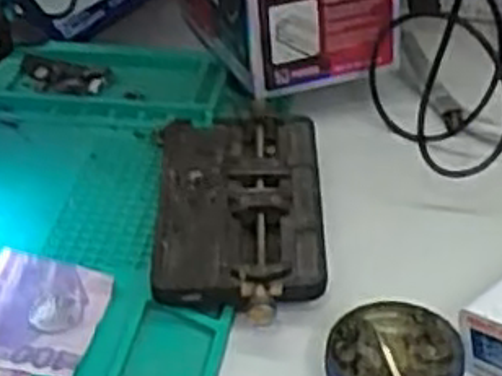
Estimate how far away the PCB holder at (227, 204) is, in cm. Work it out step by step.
Endpoints: (253, 114), (253, 318)
Real span ≈ 11.1 cm
Apparent span = 318 - 114 = 204 px
Focal length ≈ 1040 px
Depth = focal length × real span / apparent span = 1040 × 11.1 / 204 = 56.6 cm
